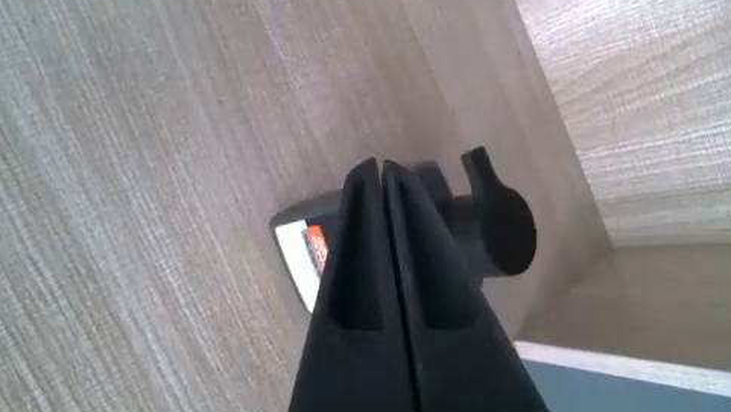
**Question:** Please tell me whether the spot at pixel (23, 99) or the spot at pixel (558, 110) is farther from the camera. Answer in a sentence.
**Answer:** I'd go with the spot at pixel (558, 110).

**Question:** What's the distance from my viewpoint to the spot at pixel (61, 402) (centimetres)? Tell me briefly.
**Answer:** About 20.5 centimetres from the camera.

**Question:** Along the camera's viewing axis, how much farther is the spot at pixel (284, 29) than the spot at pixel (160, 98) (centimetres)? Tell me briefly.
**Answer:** Something like 4.4 centimetres.

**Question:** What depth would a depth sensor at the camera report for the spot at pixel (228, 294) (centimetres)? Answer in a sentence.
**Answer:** Its depth is about 24.9 centimetres.

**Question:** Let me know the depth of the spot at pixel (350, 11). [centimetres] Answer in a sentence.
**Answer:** It's 31.4 centimetres away.

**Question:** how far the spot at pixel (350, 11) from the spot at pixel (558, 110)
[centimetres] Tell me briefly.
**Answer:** Roughly 19.3 centimetres.

